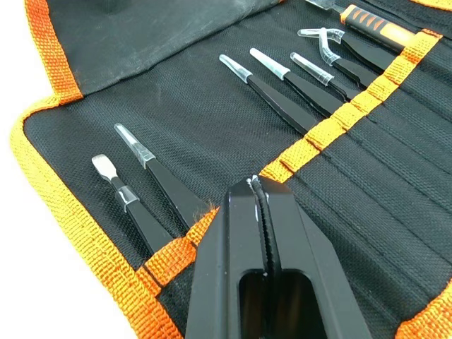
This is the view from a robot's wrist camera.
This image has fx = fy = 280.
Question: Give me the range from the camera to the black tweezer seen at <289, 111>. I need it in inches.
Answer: roughly 4.9 inches

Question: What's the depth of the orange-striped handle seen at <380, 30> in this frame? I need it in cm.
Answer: roughly 14.4 centimetres

